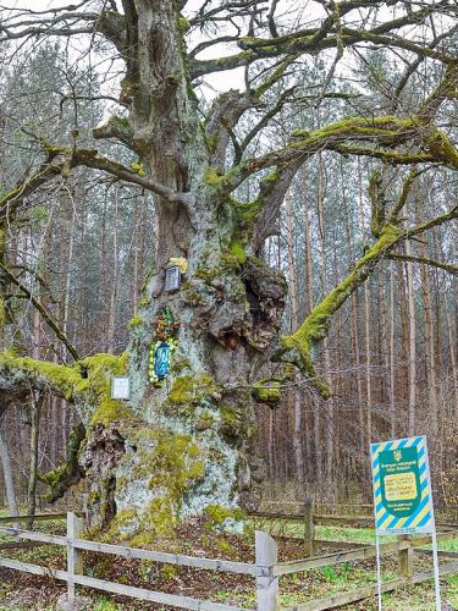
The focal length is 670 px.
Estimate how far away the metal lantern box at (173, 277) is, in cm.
871.9
